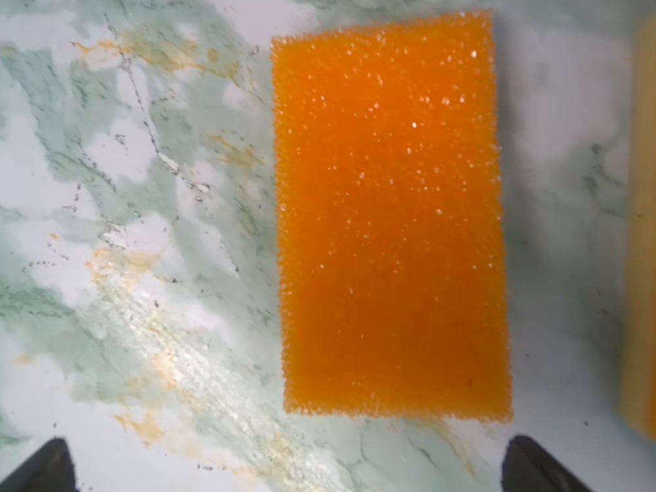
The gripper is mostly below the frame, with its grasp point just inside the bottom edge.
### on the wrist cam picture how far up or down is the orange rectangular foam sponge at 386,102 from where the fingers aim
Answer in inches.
The orange rectangular foam sponge at 386,102 is 2.1 in up.

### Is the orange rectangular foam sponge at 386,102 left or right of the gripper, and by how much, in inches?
Best guess: 1.4 in to the right.

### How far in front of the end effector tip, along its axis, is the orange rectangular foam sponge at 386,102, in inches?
It's 3.2 in.

